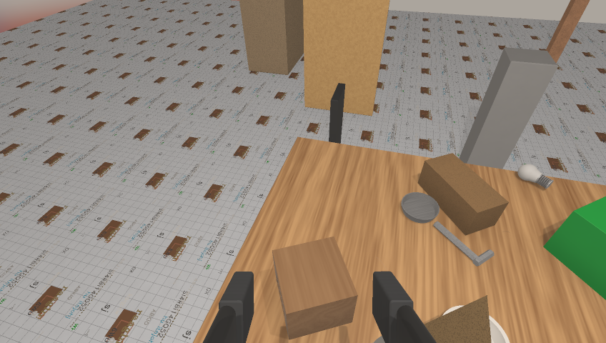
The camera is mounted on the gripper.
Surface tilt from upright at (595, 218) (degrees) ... 90
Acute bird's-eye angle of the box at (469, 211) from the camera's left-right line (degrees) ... 70
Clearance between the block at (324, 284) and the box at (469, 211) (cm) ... 19.3
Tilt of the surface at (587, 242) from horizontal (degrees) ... 90
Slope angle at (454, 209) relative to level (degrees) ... 90
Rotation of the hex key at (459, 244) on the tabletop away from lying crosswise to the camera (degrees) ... 60
